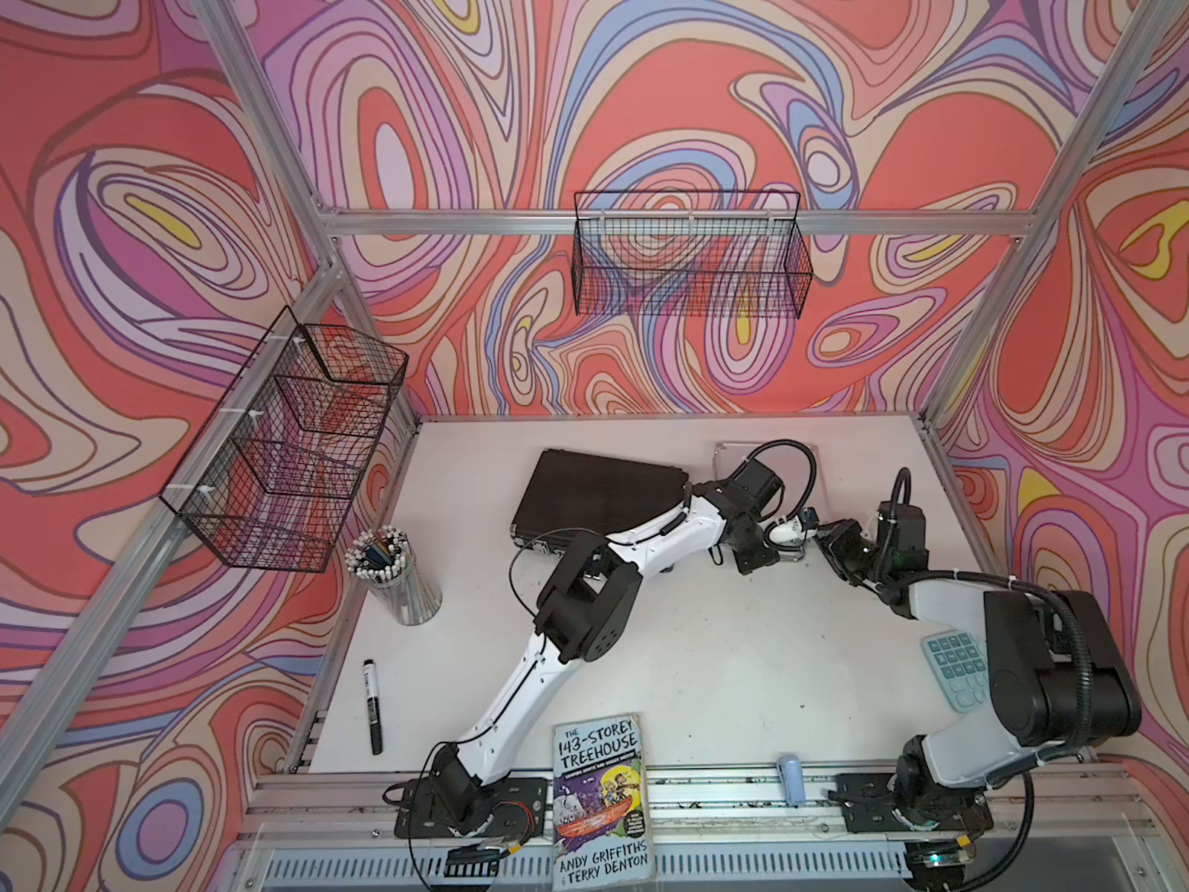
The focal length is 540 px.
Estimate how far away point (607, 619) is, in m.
0.58
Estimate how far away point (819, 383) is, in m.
1.20
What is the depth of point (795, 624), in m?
0.93
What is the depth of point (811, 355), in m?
1.15
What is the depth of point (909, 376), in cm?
119.2
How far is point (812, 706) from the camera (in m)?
0.83
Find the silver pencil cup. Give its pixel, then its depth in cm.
(390, 569), 79.0 cm
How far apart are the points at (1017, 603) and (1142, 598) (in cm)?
40.7
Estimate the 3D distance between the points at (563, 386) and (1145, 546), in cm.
101.2
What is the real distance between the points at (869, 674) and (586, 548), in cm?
54.7
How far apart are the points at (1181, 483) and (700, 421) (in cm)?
80.5
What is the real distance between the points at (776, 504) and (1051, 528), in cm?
47.4
